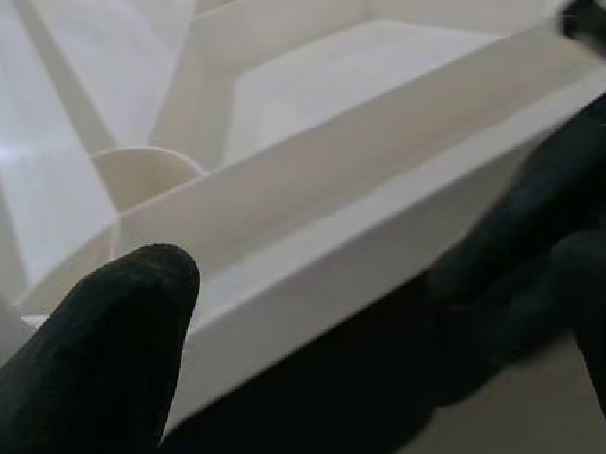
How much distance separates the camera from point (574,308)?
9.1 cm

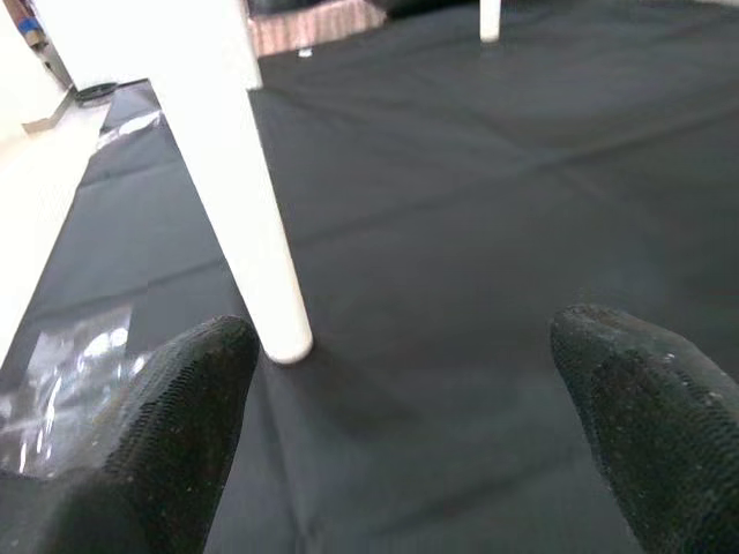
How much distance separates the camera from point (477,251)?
30.6 cm

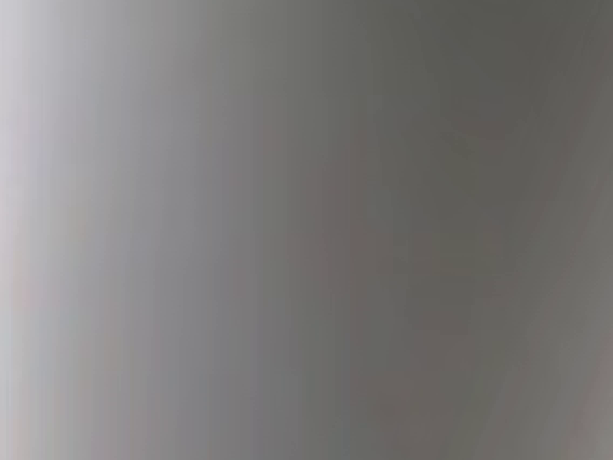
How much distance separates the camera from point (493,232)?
6.0 cm

